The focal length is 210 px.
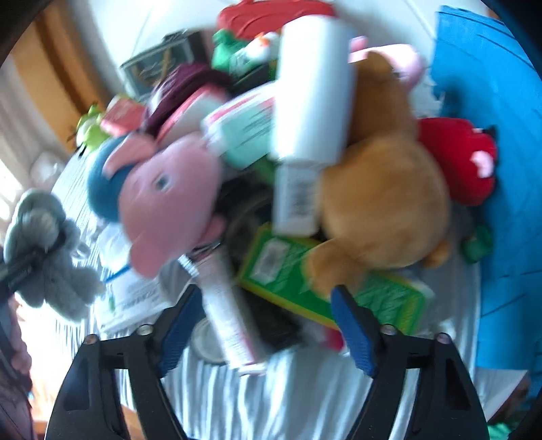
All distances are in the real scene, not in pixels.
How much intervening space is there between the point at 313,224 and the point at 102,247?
0.31 meters

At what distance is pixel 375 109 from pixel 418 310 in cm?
15.1

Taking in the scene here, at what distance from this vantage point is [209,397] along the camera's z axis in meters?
0.16

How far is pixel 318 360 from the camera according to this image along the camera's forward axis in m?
0.16

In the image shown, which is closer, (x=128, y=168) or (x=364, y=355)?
(x=364, y=355)

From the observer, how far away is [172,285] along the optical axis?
0.710ft

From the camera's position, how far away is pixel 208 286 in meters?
0.17

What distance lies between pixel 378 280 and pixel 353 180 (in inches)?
2.97

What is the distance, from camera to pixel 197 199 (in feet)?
0.51

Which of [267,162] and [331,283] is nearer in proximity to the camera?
[331,283]

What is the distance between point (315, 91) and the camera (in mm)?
102

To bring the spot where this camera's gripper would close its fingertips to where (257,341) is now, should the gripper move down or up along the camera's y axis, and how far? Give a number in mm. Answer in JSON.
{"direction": "down", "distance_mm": 54}

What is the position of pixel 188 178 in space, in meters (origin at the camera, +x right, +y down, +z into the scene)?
(-0.063, -0.041, 0.150)

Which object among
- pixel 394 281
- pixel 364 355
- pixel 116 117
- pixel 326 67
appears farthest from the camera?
pixel 116 117

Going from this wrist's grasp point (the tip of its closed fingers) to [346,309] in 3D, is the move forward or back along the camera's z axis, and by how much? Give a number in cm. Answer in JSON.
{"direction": "back", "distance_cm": 3.9}

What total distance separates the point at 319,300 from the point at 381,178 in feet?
0.31

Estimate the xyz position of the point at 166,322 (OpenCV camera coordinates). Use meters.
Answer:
(-0.045, 0.040, 0.076)

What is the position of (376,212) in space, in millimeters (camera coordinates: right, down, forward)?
(60, -10, 104)

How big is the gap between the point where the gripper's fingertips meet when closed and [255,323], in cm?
5.3

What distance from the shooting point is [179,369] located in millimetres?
173

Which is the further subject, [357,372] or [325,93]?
[357,372]

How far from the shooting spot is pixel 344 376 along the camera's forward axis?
0.15m

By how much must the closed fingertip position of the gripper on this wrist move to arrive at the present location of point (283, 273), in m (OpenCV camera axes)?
(0.010, -0.004, 0.026)

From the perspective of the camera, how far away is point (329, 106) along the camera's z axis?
4.11 inches

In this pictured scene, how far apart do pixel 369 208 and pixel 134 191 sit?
17.6 centimetres

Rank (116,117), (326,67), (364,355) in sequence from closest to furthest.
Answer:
(364,355) → (326,67) → (116,117)

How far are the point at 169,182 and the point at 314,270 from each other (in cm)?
12.4
